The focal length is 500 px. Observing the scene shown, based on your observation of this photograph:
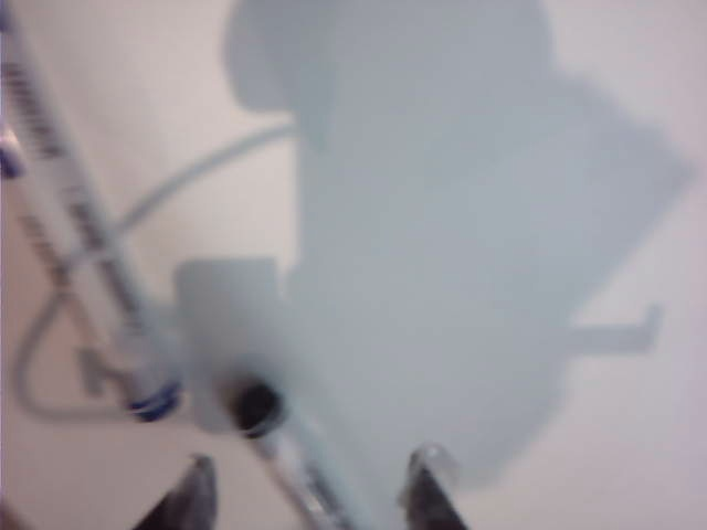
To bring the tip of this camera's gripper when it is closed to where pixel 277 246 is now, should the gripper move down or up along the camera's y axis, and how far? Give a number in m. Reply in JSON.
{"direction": "up", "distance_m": 0.042}

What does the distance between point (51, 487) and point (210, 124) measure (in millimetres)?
140

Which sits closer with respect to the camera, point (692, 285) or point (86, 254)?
point (86, 254)

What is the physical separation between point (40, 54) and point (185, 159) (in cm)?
4.2

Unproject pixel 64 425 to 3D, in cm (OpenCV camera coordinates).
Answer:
(-9.8, 5.4, 16.7)

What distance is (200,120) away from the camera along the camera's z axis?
136mm

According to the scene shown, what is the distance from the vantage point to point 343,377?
0.172 m

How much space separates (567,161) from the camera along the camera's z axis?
0.492ft

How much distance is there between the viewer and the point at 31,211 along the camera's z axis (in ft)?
0.418

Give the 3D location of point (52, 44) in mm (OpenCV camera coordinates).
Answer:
(-77, -55, 126)

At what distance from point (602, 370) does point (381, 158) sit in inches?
4.42

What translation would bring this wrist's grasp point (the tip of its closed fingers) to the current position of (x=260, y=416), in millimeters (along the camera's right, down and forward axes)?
(-24, 13, 68)

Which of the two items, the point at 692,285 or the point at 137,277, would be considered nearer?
the point at 137,277

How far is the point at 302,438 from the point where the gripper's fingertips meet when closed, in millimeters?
89

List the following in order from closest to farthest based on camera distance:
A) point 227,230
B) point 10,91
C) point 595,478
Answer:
1. point 10,91
2. point 227,230
3. point 595,478

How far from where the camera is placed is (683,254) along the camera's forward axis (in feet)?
0.544

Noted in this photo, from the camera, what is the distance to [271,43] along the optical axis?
0.131 meters

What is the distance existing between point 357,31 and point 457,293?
0.275 ft

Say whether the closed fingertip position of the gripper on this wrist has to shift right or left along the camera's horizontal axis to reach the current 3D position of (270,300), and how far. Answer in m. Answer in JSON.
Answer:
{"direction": "left", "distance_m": 0.019}

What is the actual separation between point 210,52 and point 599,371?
0.164 meters

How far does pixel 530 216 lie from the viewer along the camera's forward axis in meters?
0.156

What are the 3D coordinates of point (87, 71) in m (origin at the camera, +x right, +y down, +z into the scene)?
(-0.070, -0.049, 0.129)

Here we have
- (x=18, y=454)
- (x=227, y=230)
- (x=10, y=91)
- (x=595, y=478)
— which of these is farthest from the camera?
(x=595, y=478)

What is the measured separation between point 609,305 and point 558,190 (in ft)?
0.154

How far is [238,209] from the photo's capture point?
14.6 cm

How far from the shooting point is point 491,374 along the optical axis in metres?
0.177
